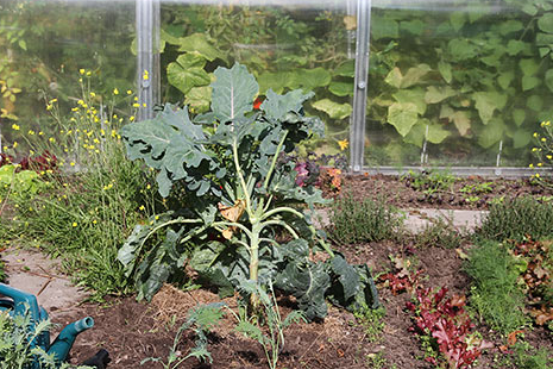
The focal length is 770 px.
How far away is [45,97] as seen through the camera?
297 inches

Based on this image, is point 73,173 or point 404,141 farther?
point 404,141

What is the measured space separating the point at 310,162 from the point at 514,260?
95.0 inches

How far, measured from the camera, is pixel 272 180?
456 cm

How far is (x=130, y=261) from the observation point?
4500mm

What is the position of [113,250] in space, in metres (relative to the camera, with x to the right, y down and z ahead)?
(-1.02, 0.41, 4.75)

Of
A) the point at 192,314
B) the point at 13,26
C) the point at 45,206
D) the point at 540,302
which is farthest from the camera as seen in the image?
the point at 13,26

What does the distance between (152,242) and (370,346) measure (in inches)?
62.8

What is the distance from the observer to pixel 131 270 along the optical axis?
4.59m

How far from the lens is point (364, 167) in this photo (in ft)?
26.5

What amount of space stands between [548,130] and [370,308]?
14.0 ft

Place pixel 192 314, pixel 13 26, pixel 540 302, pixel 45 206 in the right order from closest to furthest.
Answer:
1. pixel 192 314
2. pixel 540 302
3. pixel 45 206
4. pixel 13 26

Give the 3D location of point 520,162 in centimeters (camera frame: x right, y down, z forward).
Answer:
(258, -23, 825)

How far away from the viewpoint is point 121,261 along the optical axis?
14.6 feet

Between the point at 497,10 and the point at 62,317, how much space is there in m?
5.58

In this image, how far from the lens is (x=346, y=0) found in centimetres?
780

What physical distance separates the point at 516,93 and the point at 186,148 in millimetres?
4892

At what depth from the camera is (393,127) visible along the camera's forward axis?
317 inches

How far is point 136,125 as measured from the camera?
177 inches

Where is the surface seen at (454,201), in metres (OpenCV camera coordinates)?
(1.63, 0.16, 7.09)

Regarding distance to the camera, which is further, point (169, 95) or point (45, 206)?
point (169, 95)

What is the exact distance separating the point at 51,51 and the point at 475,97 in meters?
4.32

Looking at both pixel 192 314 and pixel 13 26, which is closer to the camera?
pixel 192 314
